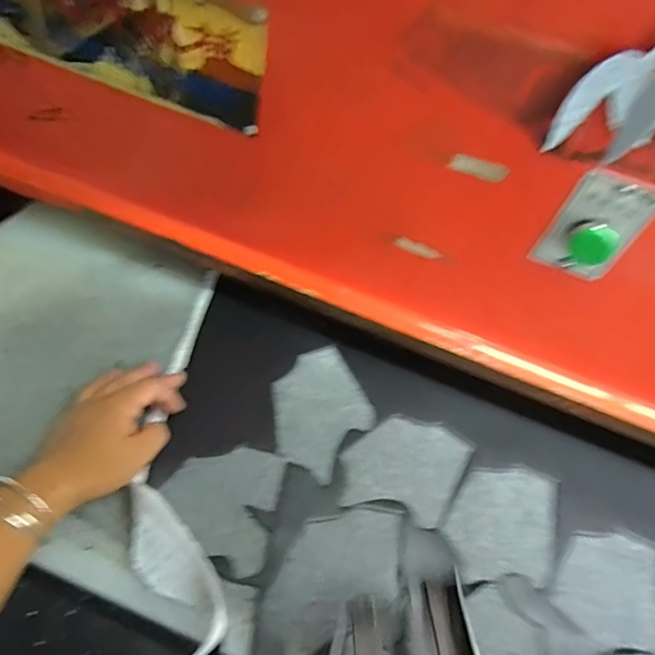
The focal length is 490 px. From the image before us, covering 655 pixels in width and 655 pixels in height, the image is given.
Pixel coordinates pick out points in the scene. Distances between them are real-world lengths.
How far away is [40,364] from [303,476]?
0.920 ft

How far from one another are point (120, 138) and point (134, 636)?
1.551 feet

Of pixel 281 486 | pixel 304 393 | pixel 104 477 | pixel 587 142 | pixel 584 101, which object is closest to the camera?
pixel 584 101

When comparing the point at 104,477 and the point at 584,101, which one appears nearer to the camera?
the point at 584,101

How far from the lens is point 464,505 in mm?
479

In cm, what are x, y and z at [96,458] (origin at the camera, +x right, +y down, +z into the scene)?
(-18.5, 10.5, 39.0)

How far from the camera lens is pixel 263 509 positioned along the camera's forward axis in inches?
17.38

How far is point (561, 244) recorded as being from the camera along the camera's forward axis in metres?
0.41

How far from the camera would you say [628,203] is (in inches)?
14.67

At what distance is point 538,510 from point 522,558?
0.05m

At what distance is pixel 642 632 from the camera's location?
0.44 m

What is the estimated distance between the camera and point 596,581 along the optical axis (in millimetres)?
460

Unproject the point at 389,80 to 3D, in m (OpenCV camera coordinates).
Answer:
(0.048, -0.192, 0.378)

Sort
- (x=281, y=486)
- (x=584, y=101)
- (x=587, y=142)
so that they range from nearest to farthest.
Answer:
(x=584, y=101), (x=587, y=142), (x=281, y=486)

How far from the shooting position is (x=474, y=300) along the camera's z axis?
20.66 inches

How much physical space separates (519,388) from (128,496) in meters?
0.40

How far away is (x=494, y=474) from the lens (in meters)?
0.50

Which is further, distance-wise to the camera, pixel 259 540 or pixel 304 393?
pixel 304 393

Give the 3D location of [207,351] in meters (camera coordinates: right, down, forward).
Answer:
(-0.131, 0.026, 0.532)

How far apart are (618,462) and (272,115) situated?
0.60m

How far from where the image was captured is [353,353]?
603mm

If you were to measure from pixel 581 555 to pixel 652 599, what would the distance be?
0.07 meters

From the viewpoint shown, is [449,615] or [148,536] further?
[148,536]
